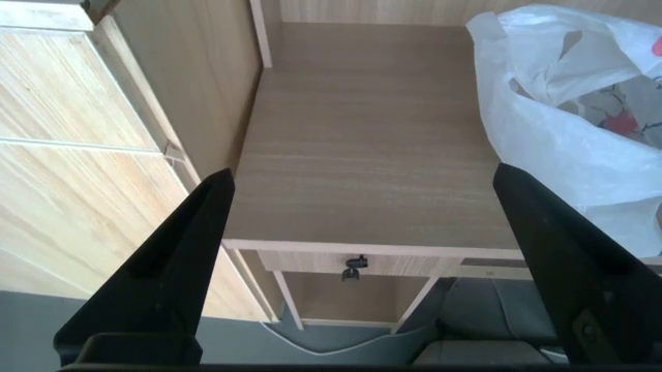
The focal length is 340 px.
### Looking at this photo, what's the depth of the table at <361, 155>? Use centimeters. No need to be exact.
49 cm

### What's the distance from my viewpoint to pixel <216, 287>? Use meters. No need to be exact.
0.73 m

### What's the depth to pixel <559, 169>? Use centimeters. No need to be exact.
32 cm

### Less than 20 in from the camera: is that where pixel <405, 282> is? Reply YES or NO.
NO

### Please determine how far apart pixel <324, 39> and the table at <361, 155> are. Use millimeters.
283 mm

